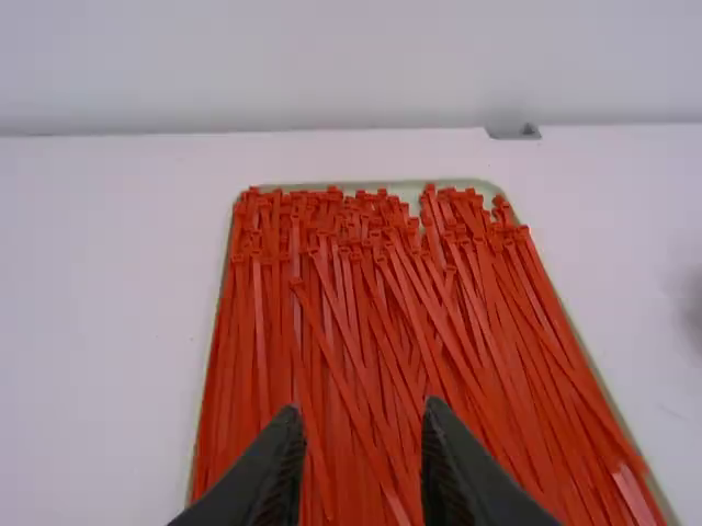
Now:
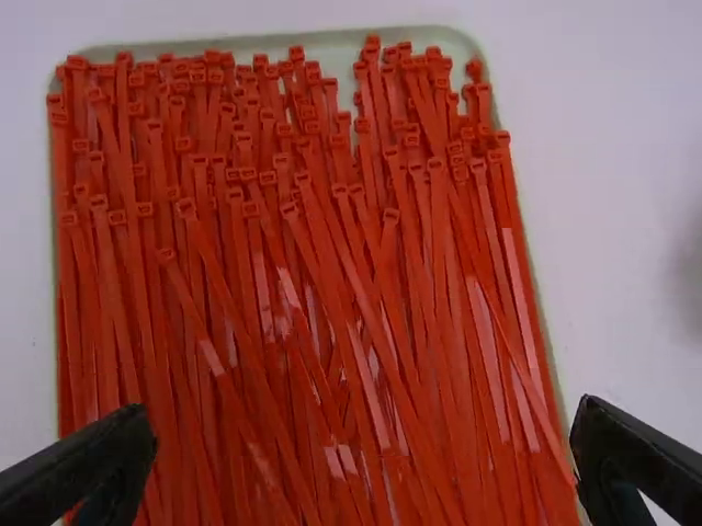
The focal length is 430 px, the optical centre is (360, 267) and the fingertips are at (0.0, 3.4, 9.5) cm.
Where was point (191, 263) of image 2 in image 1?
[312, 285]
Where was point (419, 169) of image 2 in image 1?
[468, 243]
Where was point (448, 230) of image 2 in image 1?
[492, 277]
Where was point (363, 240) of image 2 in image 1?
[432, 281]
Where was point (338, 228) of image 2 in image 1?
[414, 273]
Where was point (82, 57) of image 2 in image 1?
[256, 188]
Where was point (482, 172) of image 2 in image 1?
[512, 247]
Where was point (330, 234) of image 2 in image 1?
[408, 276]
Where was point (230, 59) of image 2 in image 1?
[341, 193]
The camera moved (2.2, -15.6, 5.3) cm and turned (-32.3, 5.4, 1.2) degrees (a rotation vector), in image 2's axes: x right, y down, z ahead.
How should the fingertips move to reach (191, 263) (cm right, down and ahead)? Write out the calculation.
In image 1: (312, 285)
Lens distortion: small
Without the rotation = (312, 285) rotated by (32.3, -5.4, -1.2) degrees = (256, 19)
Parallax in y = 19 − 263 = -244 px
Pixels from centre = 19 − 267 = -248 px
Depth = (focal length × move down − pixels from centre × move ahead) / parallax = (430 × (-15.6) − (-248) × 5.3) / (-244) = (-6708 − (-1314.4)) / (-244) = -5393.6 / (-244) = 22.1 cm
Right of the camera = (x − centre x) × depth / focal length = (191 − 360) × 22.1 / 430 = -8.7 cm
Down from the camera = (y − centre y) × depth / focal length = (263 − 267) × 22.1 / 430 = -0.2 cm
Offset = (right, down, depth) − fingertips = (-8.7, -0.2, 22.1) − (0.0, 3.4, 9.5) = (-8.7, -3.6, 12.6) cm
Between the fingers? no
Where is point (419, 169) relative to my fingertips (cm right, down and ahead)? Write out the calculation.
In image 1: (468, 243)
Lens distortion: small
Without the rotation = (468, 243) rotated by (32.3, -5.4, -1.2) degrees = (440, -38)
Parallax in y = -38 − 169 = -207 px
Pixels from centre = -38 − 267 = -305 px
Depth = (focal length × move down − pixels from centre × move ahead) / parallax = (430 × (-15.6) − (-305) × 5.3) / (-207) = (-6708 − (-1616.5)) / (-207) = -5091.5 / (-207) = 24.6 cm
Right of the camera = (x − centre x) × depth / focal length = (419 − 360) × 24.6 / 430 = 3.4 cm
Down from the camera = (y − centre y) × depth / focal length = (169 − 267) × 24.6 / 430 = -5.6 cm
Offset = (right, down, depth) − fingertips = (3.4, -5.6, 24.6) − (0.0, 3.4, 9.5) = (3.4, -9.0, 15.1) cm
Between the fingers? no
